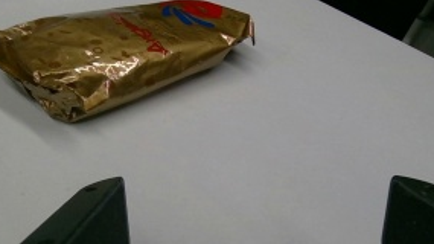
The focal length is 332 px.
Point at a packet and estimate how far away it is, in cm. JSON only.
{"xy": [111, 52], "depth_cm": 19.5}
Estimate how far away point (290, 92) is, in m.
0.266
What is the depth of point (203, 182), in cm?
18.4
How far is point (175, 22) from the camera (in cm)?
23.8
